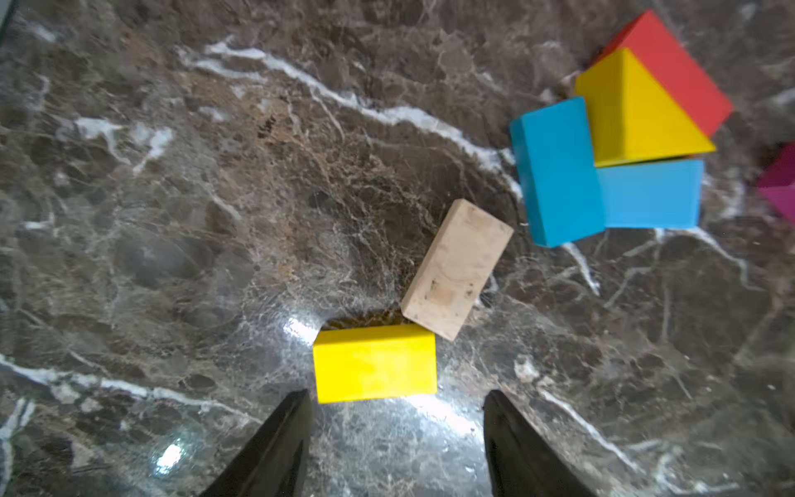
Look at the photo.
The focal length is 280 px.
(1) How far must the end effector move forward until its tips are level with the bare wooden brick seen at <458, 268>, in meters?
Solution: Approximately 0.052 meters.
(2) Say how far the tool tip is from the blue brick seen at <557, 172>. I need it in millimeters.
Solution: 117 millimeters away.
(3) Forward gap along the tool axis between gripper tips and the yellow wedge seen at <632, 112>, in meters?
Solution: 0.061 meters forward.
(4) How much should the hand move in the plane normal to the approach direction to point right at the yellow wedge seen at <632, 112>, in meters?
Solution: Go 0.097 meters right and 0.083 meters up.
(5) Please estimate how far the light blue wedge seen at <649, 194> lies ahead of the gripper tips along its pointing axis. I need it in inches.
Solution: Approximately 2.5 inches.
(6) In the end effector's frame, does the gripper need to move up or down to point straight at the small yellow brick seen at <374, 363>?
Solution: It's down in the gripper's frame.
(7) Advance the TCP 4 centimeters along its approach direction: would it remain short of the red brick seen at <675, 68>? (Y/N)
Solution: Y.
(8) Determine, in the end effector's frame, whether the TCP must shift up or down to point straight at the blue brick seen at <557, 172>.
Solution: Move up.
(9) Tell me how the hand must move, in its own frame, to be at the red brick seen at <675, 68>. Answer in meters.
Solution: Go 0.126 meters right, 0.099 meters up and 0.082 meters forward.
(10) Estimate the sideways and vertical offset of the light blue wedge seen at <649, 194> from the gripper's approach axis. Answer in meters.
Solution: It's 0.119 meters right and 0.051 meters up.
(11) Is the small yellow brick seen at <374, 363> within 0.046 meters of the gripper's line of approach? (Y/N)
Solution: Y.
